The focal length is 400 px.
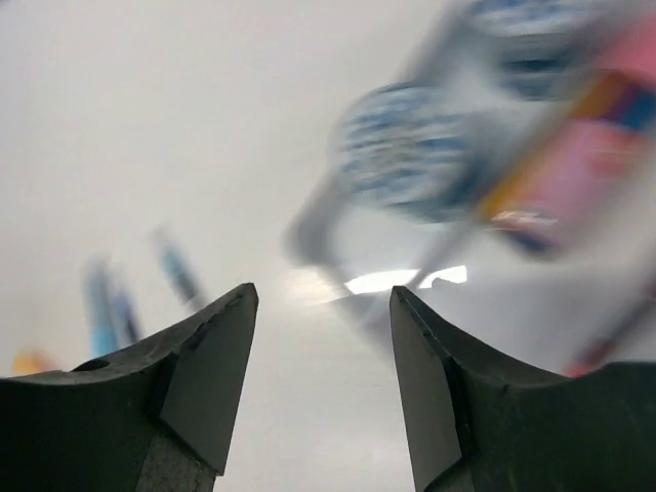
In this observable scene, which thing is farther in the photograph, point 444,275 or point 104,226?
point 104,226

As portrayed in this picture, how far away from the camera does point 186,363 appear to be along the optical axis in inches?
3.33

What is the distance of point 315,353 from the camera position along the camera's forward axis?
294mm

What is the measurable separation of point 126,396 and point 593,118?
0.21 meters

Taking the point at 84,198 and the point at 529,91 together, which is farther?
the point at 84,198

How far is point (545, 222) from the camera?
0.624ft

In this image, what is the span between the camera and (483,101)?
0.25 meters

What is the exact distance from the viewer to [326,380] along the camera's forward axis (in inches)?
11.36

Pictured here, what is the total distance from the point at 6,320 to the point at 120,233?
23.8 cm

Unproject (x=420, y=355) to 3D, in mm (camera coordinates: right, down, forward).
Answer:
(20, 27, 96)

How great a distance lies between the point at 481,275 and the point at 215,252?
0.22 meters

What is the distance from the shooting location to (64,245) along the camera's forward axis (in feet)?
1.47

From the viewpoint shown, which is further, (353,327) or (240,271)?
(240,271)

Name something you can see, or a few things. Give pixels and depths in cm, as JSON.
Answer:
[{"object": "stubby pink-orange marker", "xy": [589, 154], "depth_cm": 18.4}]

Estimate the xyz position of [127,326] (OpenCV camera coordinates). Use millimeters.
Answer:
(-205, 82, 391)

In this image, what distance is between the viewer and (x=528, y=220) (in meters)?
0.19

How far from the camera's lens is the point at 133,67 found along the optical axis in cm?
41.1

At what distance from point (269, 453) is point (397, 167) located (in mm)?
242
